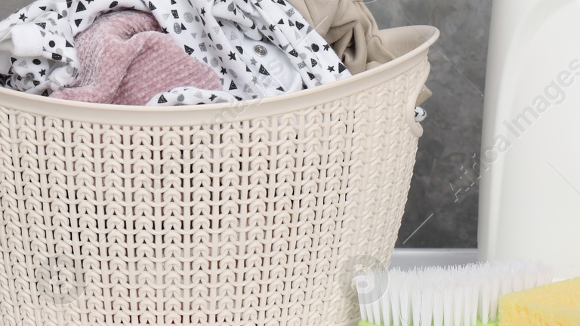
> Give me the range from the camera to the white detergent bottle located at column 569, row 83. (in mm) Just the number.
1164
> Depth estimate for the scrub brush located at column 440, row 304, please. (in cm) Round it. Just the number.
110
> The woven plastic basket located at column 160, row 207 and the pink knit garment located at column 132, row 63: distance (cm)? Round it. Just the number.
10
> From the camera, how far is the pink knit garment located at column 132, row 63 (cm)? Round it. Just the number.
109
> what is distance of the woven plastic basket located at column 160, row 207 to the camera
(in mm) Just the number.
1055
